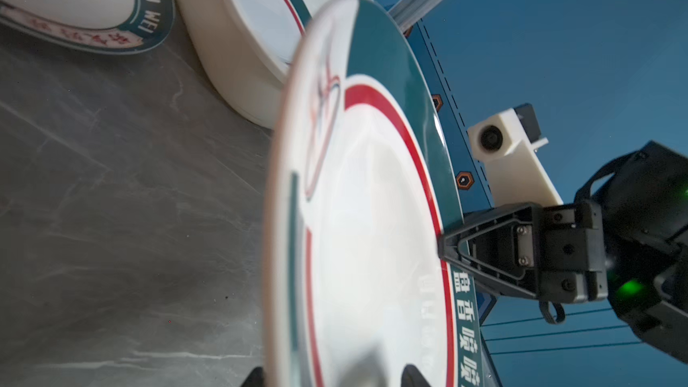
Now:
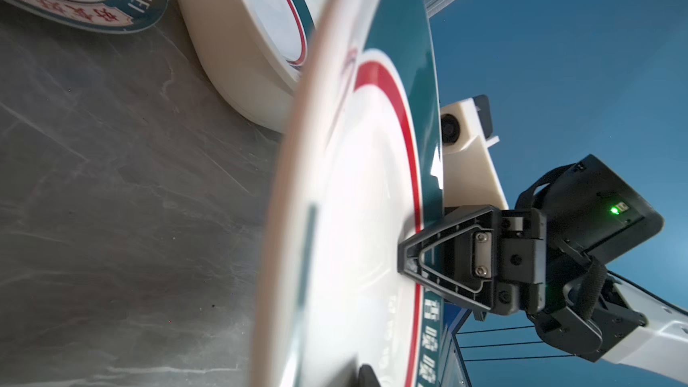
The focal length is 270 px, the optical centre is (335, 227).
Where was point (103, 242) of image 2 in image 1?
[125, 240]
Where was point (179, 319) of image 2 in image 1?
[195, 309]
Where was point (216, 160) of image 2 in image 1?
[225, 163]
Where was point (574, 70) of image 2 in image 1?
[591, 43]
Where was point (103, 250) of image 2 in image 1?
[125, 248]
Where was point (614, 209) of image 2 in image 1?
moved
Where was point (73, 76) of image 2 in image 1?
[93, 96]
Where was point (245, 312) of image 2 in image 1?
[257, 303]
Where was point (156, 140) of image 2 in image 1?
[169, 147]
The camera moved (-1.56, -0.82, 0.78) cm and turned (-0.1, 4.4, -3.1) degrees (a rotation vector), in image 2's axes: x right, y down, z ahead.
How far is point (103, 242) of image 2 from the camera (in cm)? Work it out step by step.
Match in image 1: (125, 240)
Lens distortion: small
With the camera's turn undone = (125, 240) rotated by (0.1, -4.4, 3.1) degrees = (89, 228)
Disparity in x = 89 − 103 = -14 px
Pixels from centre = 89 − 335 = -246 px
Depth = (focal length × move right − pixels from centre × move ahead) / disparity = (270 × (-1.56) − (-246) × 0.78) / (-14) = (-421.2 − (-191.88)) / (-14) = -229.32 / (-14) = 16.4 cm
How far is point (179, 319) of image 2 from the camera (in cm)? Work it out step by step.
Match in image 1: (195, 309)
Lens distortion: small
With the camera's turn undone = (195, 309) rotated by (0.1, -4.4, 3.1) degrees = (163, 304)
Disparity in x = 163 − 179 = -16 px
Pixels from centre = 163 − 335 = -172 px
Depth = (focal length × move right − pixels from centre × move ahead) / disparity = (270 × (-1.56) − (-172) × 0.78) / (-16) = (-421.2 − (-134.16)) / (-16) = -287.04 / (-16) = 17.9 cm
